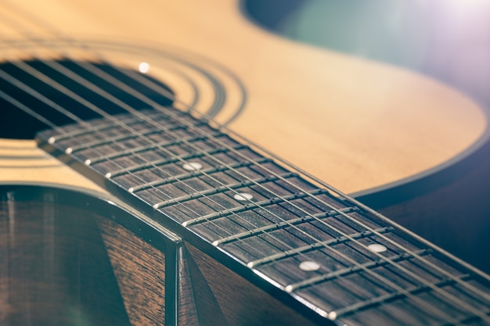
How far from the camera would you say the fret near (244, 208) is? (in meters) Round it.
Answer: 0.36 m
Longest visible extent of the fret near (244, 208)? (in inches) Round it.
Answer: 2 in
